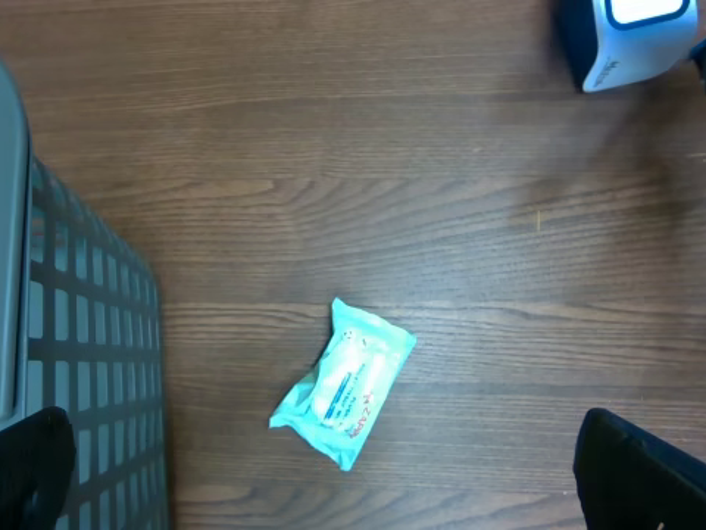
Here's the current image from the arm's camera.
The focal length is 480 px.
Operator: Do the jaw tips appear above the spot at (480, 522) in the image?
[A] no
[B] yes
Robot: [B]
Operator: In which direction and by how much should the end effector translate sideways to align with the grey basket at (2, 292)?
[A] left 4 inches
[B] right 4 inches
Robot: [A]
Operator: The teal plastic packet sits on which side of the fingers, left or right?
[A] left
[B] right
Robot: [B]
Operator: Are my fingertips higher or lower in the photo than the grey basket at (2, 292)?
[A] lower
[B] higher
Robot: [A]
